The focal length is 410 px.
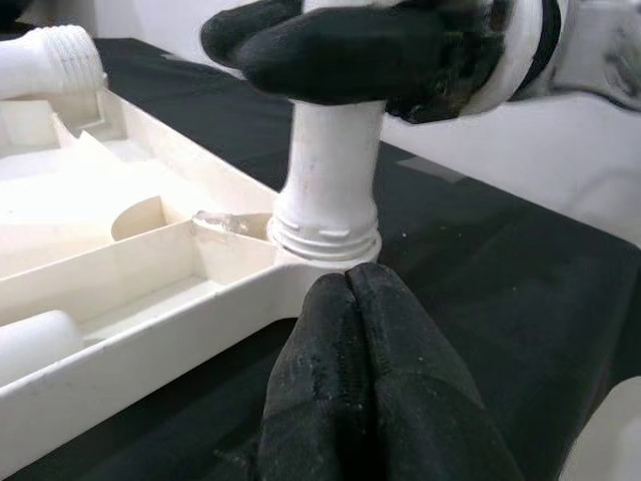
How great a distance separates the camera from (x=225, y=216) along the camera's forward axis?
21.5 cm

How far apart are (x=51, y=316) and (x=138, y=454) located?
0.191 ft

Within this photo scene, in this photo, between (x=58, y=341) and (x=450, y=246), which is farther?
(x=450, y=246)

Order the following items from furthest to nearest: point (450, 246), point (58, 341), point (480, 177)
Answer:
point (480, 177)
point (450, 246)
point (58, 341)

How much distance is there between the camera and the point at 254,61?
11.4 cm

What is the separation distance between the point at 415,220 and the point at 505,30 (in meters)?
0.180

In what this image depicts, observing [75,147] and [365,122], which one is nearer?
[365,122]

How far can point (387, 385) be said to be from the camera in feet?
0.200

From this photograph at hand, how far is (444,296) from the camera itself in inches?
9.71

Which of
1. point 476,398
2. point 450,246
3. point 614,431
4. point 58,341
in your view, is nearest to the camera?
point 476,398

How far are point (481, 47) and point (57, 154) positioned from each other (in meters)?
0.315

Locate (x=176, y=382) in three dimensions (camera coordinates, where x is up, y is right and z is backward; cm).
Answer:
(-5.8, -6.2, -17.2)

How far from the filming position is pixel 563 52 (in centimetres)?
18.5

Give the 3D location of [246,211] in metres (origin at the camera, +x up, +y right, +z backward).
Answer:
(0.020, -0.048, -0.253)

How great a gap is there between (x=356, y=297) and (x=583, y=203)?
1.188 ft

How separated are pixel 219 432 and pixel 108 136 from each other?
1.011 feet

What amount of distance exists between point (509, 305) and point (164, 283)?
0.200 m

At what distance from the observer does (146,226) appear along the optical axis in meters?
0.221

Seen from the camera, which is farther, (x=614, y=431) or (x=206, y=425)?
(x=614, y=431)

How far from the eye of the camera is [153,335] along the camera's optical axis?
15.1 cm

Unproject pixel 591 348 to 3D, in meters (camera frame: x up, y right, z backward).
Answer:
(-0.058, 0.149, -0.227)

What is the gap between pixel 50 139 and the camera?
329 millimetres

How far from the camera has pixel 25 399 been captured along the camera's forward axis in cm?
12.2
